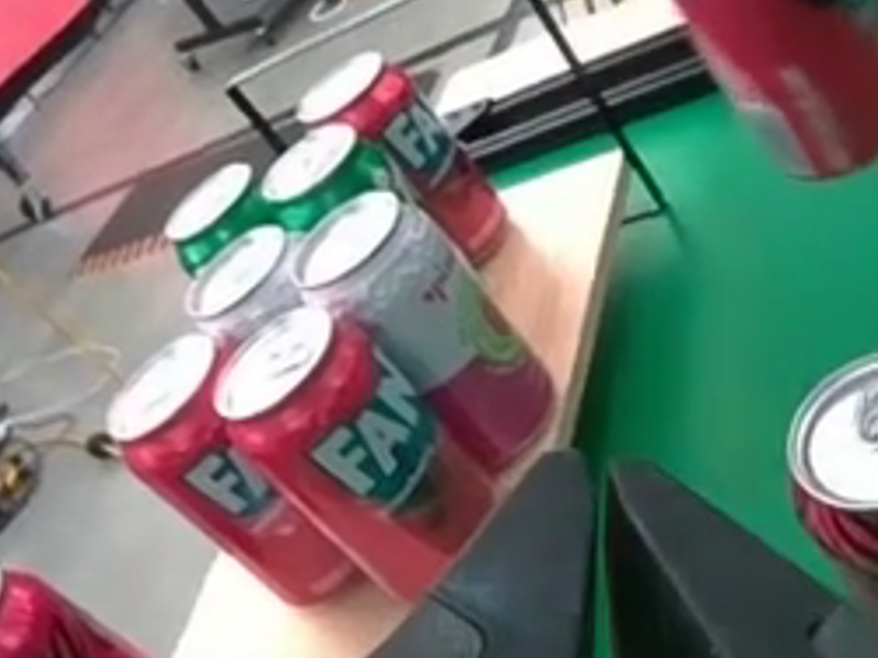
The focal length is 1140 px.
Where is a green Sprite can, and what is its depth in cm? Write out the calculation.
Pixel: (330, 169)
Edge pixels: (262, 201), (377, 150)
Size in the image = sqrt((377 - 262)**2 + (201 - 150)**2) = 126 px
Physical size ~ 5.9 cm
Depth = focal length * physical size / size in the image = 1140 * 5.9 / 126 = 53.4 cm
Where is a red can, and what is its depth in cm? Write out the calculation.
Pixel: (330, 421)
Edge pixels: (299, 505), (416, 388)
Size in the image = sqrt((416 - 299)**2 + (505 - 388)**2) = 165 px
Physical size ~ 6.0 cm
Depth = focal length * physical size / size in the image = 1140 * 6.0 / 165 = 41.5 cm
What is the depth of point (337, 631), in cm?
48.4
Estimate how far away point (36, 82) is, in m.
5.601
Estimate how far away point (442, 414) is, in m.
0.473
